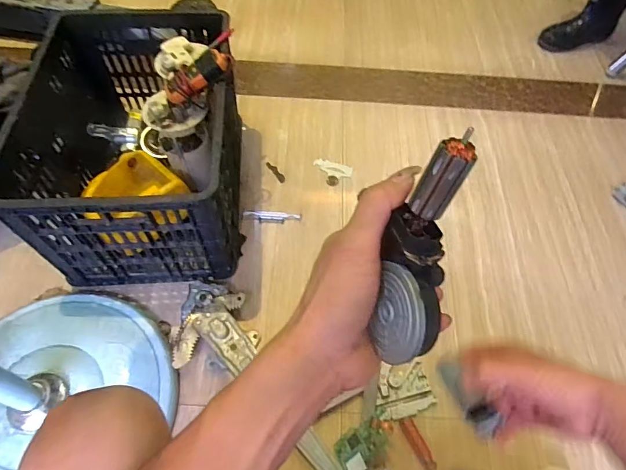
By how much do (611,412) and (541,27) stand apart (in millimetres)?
1301

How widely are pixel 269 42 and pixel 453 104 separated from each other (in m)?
0.56

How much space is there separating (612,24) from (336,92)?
2.800ft

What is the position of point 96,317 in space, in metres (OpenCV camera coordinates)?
(-0.388, 0.148, 0.732)

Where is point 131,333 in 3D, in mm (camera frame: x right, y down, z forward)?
(-318, 172, 716)

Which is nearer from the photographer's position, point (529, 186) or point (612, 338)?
point (612, 338)

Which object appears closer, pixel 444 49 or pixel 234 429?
pixel 234 429

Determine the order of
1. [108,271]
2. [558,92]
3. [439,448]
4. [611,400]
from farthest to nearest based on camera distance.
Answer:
[558,92] > [108,271] > [439,448] > [611,400]

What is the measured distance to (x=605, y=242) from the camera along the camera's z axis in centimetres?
89.0

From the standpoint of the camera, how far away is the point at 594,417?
348 millimetres

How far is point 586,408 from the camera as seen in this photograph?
1.146 ft

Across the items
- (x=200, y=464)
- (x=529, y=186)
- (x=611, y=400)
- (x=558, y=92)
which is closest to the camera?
(x=200, y=464)

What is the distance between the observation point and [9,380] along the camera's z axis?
21.37 inches

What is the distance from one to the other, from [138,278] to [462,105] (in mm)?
899

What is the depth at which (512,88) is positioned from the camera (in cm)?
112.7

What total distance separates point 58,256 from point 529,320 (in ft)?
2.86

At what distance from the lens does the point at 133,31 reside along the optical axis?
879 millimetres

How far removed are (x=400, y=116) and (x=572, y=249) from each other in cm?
50.9

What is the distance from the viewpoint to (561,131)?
3.468ft

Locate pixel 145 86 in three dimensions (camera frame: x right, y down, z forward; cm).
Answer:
(-39.2, -34.6, 95.5)

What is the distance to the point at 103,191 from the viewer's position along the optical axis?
81.8 centimetres

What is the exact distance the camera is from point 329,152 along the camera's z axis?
1.01 m

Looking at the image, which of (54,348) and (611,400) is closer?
(611,400)
